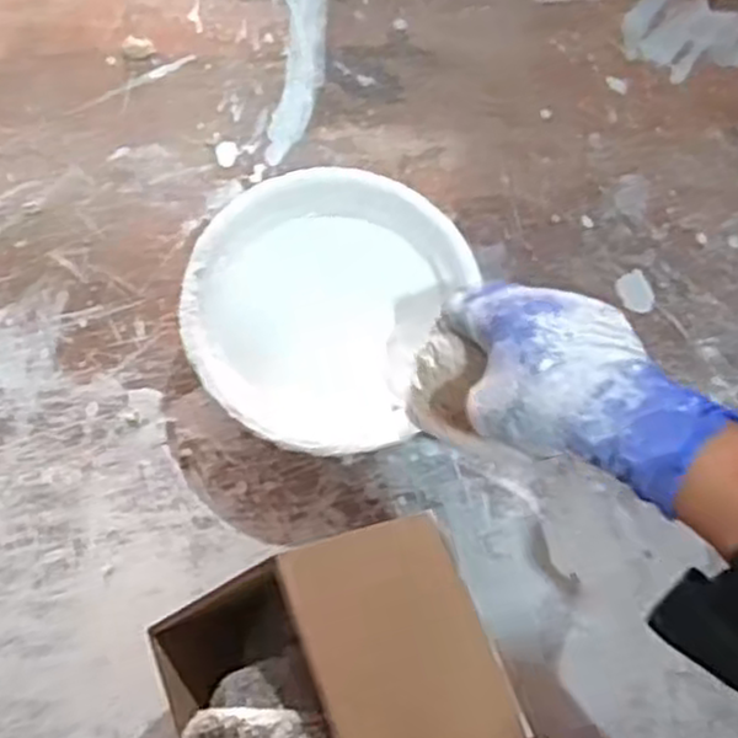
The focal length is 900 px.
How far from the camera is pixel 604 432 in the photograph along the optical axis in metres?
0.38

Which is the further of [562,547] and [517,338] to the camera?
[562,547]

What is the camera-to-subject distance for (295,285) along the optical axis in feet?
1.77

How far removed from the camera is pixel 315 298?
0.54 meters

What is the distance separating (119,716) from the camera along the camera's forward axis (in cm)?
50.1

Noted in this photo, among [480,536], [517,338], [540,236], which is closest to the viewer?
[517,338]

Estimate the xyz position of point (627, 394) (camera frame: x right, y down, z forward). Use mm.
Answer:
(108, 10, 384)

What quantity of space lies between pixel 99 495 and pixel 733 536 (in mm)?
347

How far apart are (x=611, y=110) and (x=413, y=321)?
0.23 meters

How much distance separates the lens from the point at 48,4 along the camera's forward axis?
2.065ft

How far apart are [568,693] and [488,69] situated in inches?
16.47

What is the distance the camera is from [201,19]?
2.089 feet

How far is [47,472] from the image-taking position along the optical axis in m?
0.54

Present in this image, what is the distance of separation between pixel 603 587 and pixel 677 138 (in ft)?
1.04

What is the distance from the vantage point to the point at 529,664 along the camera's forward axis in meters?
0.53

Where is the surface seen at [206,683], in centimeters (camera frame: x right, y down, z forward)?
(-8.0, 15.2, 44.7)

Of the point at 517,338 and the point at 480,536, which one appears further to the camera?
the point at 480,536

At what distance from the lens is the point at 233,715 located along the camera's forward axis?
38.8 centimetres

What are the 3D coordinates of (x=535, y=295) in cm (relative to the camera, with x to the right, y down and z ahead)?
(7.9, -3.6, 43.1)

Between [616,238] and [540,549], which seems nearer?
[540,549]

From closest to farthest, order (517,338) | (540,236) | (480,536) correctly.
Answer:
1. (517,338)
2. (480,536)
3. (540,236)

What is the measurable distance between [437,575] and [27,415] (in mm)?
273

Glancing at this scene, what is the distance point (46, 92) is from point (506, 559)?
438 mm
